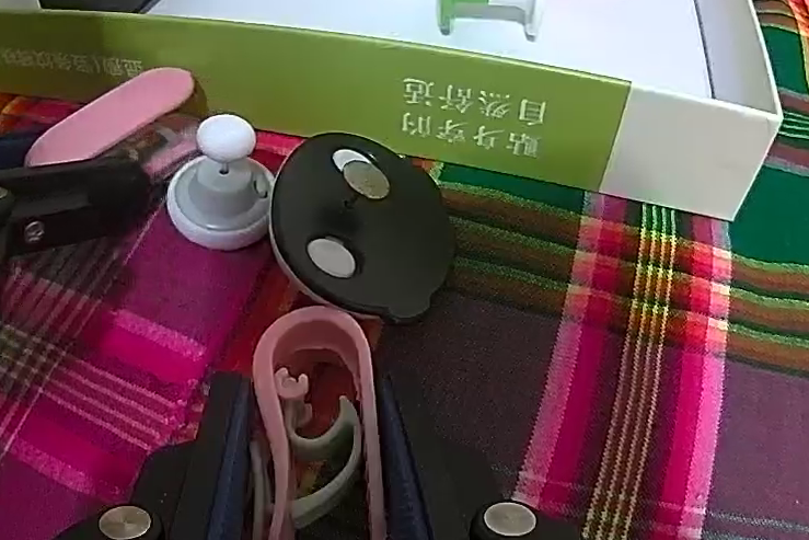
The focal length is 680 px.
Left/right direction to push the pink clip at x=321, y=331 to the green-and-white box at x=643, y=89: right.
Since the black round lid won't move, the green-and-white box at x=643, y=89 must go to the left in the image to meet it.
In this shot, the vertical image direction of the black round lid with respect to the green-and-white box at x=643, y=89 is down.
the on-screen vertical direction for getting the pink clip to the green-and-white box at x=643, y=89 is up
